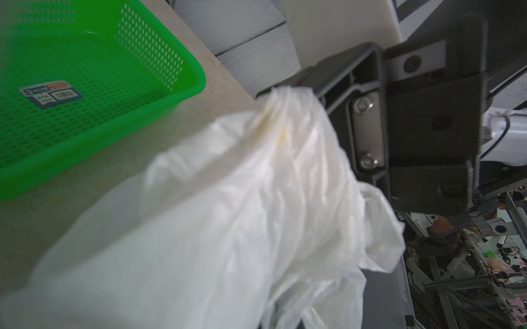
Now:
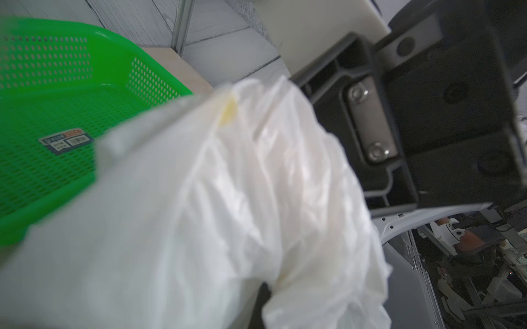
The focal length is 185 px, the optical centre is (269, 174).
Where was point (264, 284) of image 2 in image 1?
moved
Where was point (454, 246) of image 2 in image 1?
[427, 228]
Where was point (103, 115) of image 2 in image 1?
[90, 68]
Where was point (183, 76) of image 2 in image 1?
[178, 34]
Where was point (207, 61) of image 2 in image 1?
[203, 19]
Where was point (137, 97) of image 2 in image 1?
[128, 52]
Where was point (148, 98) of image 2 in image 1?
[141, 55]
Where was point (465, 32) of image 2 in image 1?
moved
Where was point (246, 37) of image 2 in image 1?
out of view
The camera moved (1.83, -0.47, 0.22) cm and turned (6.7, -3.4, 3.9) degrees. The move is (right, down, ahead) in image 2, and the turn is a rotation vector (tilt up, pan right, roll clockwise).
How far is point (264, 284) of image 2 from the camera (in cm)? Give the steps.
Same point in image 1: it moved, so can't triangulate
Depth by eye ~ 6.6 cm
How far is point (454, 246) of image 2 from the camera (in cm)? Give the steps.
Same point in image 1: (427, 228)
Lens distortion: small
Without the rotation = (427, 228) rotated by (-6.7, 3.4, -3.9) degrees = (459, 244)
Parallax in x = 459 - 454 = 5 px, too small to triangulate
Depth by eye ~ 96.6 cm
